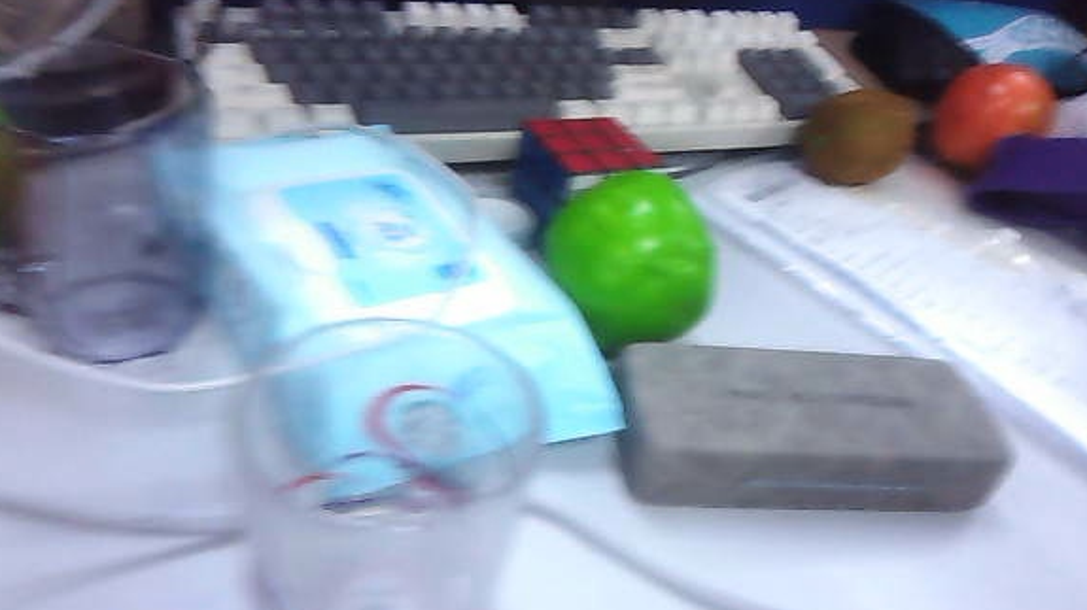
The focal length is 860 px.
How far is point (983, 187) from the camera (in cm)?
53.7
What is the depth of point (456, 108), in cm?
49.0
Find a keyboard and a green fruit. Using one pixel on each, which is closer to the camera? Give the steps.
Keyboard: at (445, 72), depth ≈ 51.1 cm
Green fruit: at (630, 255), depth ≈ 35.5 cm
Depths: 35.5 < 51.1
Answer: green fruit
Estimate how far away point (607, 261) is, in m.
0.36
